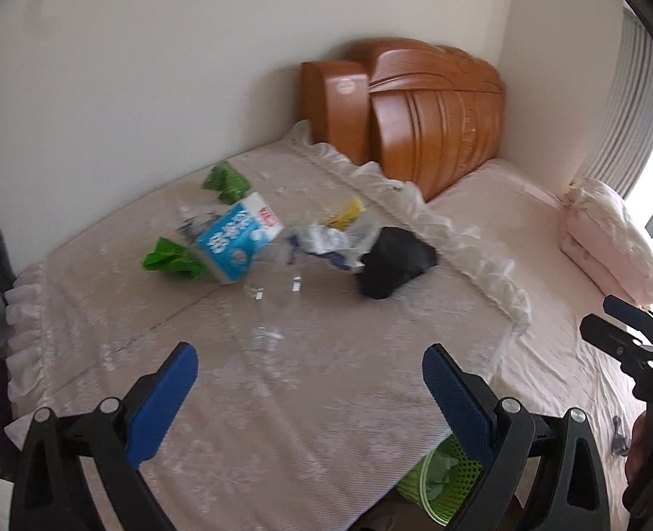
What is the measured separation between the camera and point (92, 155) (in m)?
0.33

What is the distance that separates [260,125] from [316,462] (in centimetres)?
60.8

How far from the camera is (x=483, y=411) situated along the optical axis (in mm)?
67

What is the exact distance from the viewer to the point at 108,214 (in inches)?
16.25

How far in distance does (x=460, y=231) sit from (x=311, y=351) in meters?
0.30

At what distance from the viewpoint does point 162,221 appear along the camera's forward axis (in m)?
0.40

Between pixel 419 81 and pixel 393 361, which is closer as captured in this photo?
pixel 393 361

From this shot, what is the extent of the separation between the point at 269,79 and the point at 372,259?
1.471 feet

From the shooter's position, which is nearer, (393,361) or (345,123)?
(393,361)

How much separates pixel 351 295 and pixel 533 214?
1.28 m

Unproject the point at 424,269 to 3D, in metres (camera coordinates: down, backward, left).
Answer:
(0.005, -0.337, -0.124)

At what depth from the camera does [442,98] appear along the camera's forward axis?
2.452ft

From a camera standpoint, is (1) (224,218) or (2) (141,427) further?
(1) (224,218)

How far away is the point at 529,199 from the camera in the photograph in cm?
116.2

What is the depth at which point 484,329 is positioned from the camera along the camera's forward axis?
31.5 centimetres

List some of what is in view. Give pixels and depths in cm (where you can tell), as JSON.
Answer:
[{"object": "cloth-covered table", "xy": [270, 408], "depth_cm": 24.1}, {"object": "yellow wrapper", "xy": [349, 211]}, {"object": "black crumpled bag", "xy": [396, 261], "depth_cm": 32.4}, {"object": "blue-and-white carton", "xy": [238, 243], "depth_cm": 31.0}]

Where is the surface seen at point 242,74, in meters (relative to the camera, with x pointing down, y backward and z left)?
(-0.380, -0.438, 0.159)

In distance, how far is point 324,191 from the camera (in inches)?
18.38
